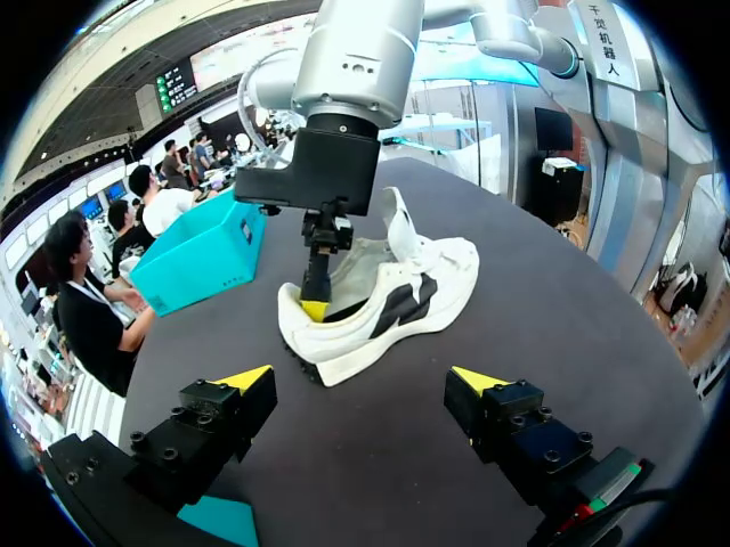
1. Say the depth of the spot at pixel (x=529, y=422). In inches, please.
2.0
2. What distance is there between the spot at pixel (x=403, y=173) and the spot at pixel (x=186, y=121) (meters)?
7.914
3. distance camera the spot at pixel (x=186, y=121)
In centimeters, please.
457.6
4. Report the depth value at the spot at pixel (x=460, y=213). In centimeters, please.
51.3
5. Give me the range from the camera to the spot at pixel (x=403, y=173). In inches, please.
31.6
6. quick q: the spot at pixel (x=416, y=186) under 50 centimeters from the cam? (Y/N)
N
